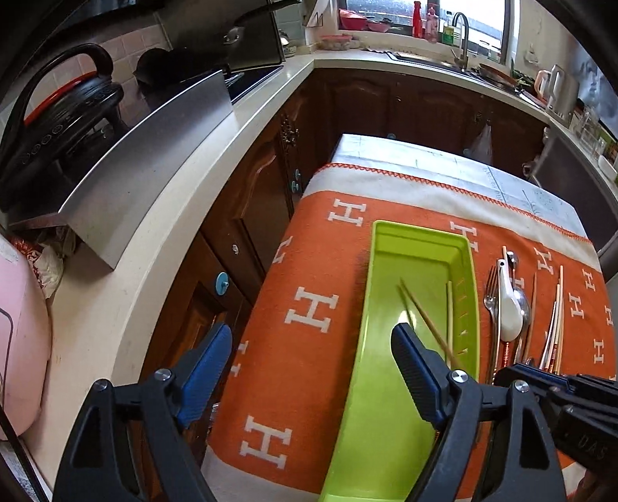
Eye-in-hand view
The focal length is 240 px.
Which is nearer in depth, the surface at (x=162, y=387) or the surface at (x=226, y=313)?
the surface at (x=162, y=387)
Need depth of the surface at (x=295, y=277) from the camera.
0.278 m
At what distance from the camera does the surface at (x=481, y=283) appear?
0.252 m
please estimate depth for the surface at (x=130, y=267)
0.187 m
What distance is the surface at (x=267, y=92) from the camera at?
0.438 m
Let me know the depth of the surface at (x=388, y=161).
0.414 m
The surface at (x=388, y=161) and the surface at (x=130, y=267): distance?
0.435 m
